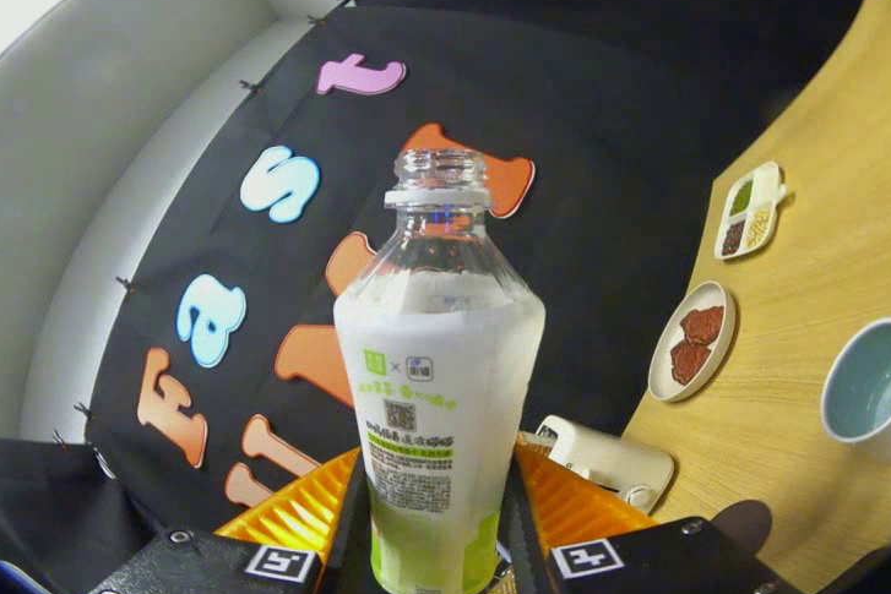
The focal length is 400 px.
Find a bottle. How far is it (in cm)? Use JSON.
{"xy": [439, 312], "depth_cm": 9.1}
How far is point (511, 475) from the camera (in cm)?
12.0
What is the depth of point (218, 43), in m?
1.612
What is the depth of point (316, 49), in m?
1.165
